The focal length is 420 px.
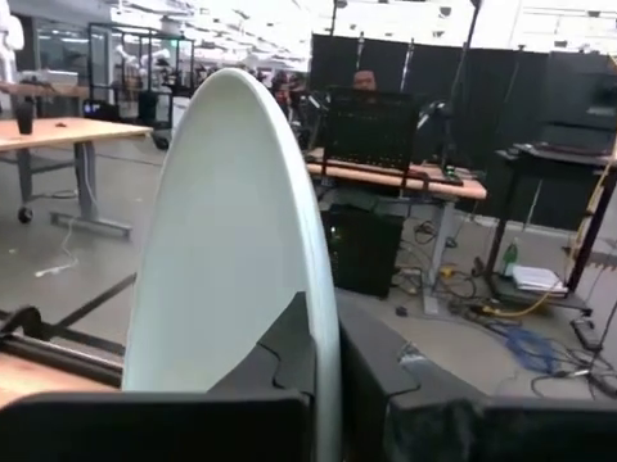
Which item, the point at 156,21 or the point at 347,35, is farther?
the point at 156,21

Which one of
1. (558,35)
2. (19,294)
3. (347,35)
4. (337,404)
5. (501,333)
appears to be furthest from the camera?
(558,35)

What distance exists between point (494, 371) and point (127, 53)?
482.3cm

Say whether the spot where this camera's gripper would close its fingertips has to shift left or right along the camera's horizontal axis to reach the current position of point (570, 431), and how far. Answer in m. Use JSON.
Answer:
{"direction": "right", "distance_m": 0.020}

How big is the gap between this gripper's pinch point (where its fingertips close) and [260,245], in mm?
48

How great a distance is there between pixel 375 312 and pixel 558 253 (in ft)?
6.169

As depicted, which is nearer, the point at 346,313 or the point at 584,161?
the point at 346,313

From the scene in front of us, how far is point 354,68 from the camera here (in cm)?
366.0

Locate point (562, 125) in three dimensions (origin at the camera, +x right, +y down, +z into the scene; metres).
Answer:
(1.379, -0.579, 2.354)

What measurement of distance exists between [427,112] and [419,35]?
1468 millimetres

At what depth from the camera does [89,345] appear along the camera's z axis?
1.777m

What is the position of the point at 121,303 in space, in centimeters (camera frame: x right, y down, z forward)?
(-99.8, 38.7, 212.9)

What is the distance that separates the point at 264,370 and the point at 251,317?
9.1 cm

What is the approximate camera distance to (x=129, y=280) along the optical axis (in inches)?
93.22

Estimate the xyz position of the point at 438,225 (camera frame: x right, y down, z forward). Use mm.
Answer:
(790, -35, 2595)

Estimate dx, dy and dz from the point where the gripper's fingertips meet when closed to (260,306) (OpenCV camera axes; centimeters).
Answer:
(-2.0, 0.8, 3.8)

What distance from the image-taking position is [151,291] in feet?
0.703

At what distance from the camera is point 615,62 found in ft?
7.145

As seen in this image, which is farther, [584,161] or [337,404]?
[584,161]

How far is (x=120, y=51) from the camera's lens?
4645 mm

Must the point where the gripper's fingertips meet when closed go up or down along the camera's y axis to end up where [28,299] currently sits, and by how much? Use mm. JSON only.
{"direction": "down", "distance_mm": 337}

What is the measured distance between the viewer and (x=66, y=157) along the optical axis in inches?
134.68

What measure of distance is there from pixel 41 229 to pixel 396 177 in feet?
8.131

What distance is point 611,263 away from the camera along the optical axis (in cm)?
337.7

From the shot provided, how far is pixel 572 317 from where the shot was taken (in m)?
2.765

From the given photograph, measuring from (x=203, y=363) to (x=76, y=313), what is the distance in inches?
84.80

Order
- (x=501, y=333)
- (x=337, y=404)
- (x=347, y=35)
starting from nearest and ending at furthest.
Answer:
(x=337, y=404), (x=501, y=333), (x=347, y=35)
